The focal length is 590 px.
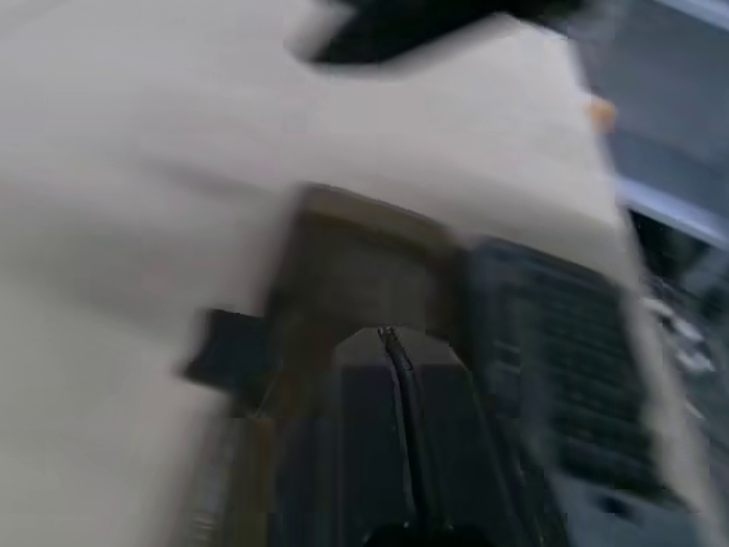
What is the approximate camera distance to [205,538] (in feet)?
0.515

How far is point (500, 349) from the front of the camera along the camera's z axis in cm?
23.1

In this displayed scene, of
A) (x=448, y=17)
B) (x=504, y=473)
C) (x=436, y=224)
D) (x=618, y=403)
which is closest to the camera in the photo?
(x=504, y=473)

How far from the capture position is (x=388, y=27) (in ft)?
0.578

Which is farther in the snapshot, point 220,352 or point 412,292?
point 412,292

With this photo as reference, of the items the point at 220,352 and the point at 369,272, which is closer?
the point at 220,352

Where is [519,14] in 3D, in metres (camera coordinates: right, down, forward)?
(0.046, -0.077, 0.180)

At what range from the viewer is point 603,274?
1.043 ft

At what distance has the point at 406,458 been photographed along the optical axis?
61 millimetres

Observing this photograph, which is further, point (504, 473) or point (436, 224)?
point (436, 224)

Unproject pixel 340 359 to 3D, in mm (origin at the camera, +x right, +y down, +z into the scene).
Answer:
(-3, 11, 77)

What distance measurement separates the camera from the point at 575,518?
187 millimetres

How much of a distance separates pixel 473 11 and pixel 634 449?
16.2 centimetres

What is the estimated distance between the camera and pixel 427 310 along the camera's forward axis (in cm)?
25.2

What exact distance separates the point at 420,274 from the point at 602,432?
0.099m

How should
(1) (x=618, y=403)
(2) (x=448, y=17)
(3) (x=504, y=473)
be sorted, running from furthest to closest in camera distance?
(1) (x=618, y=403) → (2) (x=448, y=17) → (3) (x=504, y=473)

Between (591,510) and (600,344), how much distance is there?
0.083 m

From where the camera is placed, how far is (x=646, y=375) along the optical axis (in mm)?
250

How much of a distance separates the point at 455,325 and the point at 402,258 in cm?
4.3

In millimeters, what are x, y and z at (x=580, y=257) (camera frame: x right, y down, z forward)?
(117, -9, 325)

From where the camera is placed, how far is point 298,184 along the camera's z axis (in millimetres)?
289

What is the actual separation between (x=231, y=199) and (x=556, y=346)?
15.4 cm

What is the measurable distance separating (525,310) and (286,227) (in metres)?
0.110
